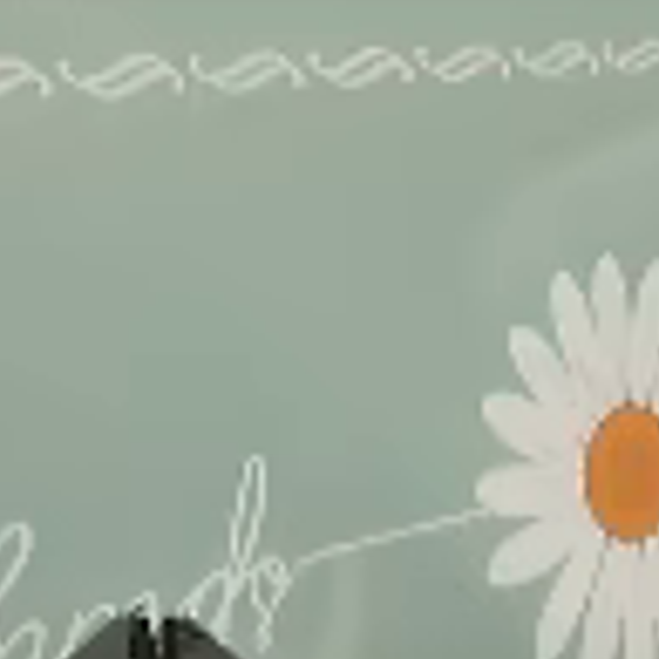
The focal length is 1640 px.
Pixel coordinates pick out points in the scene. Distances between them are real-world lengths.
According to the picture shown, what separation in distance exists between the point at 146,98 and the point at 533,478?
15.2 centimetres

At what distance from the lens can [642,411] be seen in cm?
46.9

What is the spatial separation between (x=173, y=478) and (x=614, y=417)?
149 millimetres

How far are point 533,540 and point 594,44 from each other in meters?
0.137

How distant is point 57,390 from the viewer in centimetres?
34.8

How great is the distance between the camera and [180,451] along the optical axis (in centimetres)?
36.8

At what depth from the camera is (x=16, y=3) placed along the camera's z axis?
1.129 feet

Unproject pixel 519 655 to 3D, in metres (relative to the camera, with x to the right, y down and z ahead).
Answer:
(0.051, 0.087, 0.436)

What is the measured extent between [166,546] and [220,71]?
0.110 meters

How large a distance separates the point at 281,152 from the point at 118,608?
11.4 centimetres

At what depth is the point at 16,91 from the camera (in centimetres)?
34.4

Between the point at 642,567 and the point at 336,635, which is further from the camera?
the point at 642,567

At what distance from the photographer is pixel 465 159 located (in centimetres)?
42.7

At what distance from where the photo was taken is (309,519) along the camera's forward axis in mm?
391

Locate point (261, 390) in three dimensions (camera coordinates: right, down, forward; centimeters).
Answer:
(-1.6, 1.4, 38.3)

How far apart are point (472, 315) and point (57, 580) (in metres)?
0.138

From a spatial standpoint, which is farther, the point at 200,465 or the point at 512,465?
the point at 512,465

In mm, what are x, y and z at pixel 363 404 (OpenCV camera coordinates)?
(8, 18, 403)

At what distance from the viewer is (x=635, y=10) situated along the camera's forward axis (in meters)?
0.470

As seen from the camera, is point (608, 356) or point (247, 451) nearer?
point (247, 451)

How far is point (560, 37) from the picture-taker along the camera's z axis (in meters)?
0.451
